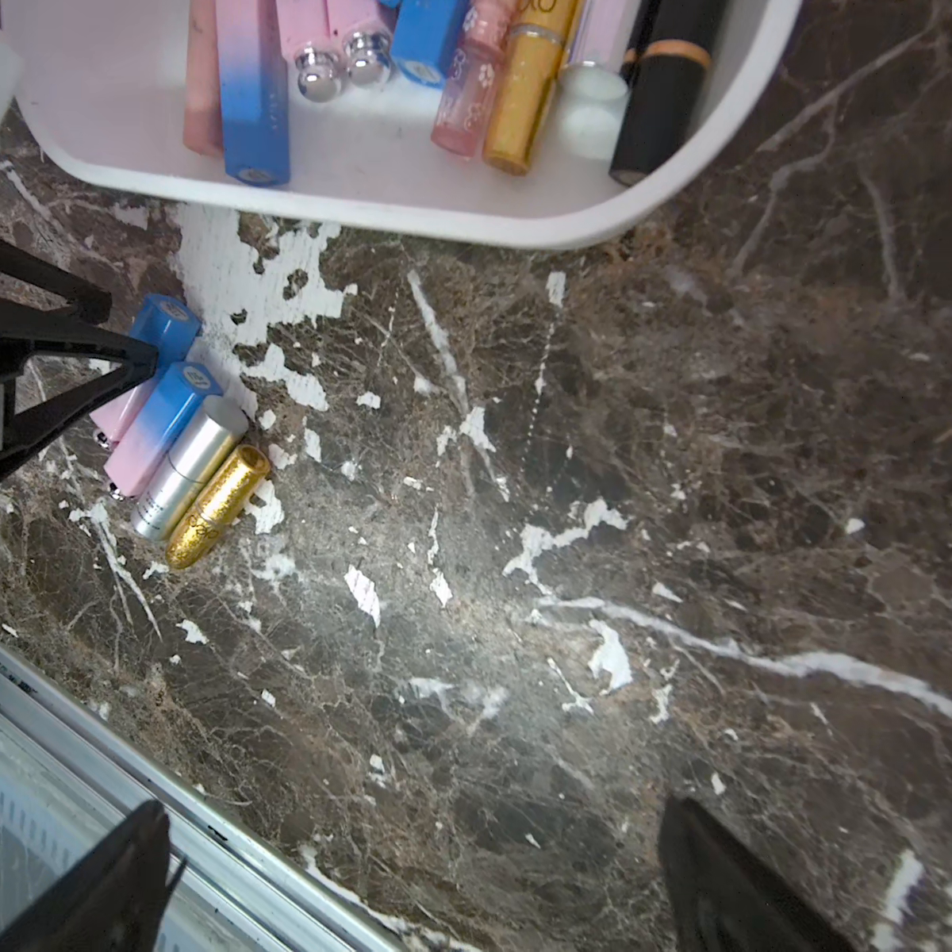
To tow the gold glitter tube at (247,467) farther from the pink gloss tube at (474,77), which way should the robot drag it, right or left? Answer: Left
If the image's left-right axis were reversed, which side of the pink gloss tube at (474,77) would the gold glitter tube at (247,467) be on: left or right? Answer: Right
